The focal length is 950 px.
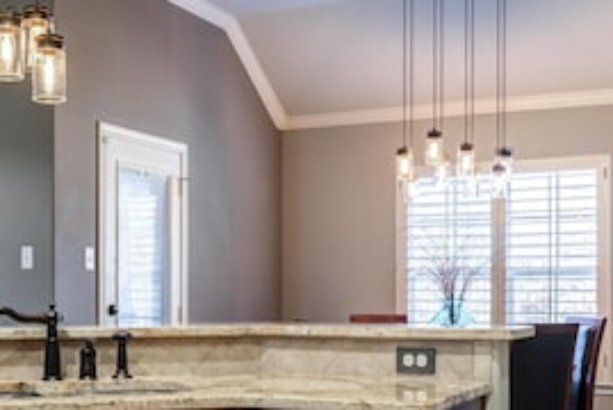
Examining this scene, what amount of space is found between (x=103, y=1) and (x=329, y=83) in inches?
82.6

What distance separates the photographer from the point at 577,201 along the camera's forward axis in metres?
6.41

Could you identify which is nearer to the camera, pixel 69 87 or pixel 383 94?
pixel 69 87

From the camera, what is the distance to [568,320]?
20.6 feet

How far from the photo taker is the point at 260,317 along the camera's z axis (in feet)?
22.2

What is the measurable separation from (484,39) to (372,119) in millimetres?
1123

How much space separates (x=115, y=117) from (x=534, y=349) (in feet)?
8.14

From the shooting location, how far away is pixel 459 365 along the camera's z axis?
2.75 meters

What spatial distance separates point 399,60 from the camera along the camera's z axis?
253 inches

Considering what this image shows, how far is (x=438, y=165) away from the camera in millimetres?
5014

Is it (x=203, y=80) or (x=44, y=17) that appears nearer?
(x=44, y=17)

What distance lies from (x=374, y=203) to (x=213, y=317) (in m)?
1.62

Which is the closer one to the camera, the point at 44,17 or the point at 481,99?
the point at 44,17

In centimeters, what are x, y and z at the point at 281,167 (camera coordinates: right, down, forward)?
(-19, -27, 720)

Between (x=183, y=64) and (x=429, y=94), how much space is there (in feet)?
5.96

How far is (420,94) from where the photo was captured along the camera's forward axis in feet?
22.0

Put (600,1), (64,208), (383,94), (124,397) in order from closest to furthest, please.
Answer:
(124,397) → (64,208) → (600,1) → (383,94)

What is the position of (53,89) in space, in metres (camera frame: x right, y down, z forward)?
(-0.70, -0.32, 2.65)

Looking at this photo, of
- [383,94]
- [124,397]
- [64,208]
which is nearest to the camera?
[124,397]

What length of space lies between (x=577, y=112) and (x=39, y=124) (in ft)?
11.8

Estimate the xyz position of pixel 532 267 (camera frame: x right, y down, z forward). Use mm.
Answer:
(1501, 427, 6448)

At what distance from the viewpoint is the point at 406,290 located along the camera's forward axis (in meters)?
6.81

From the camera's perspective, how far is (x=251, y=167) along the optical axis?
6693 millimetres
